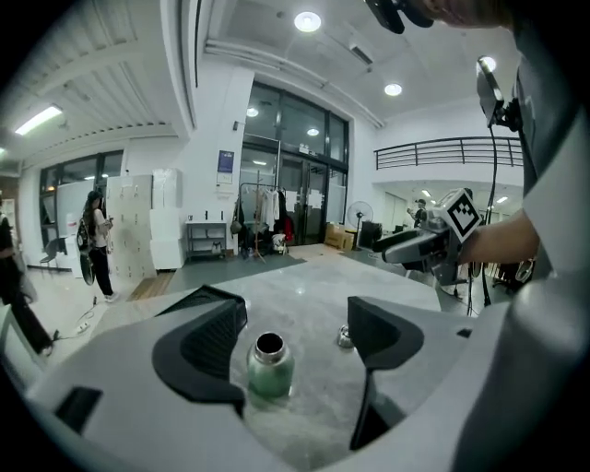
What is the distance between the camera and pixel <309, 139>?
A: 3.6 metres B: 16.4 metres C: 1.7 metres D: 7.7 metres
A
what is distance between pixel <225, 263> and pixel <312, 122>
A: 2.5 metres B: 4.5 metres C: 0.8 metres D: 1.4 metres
B
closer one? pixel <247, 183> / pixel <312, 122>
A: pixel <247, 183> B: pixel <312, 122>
A
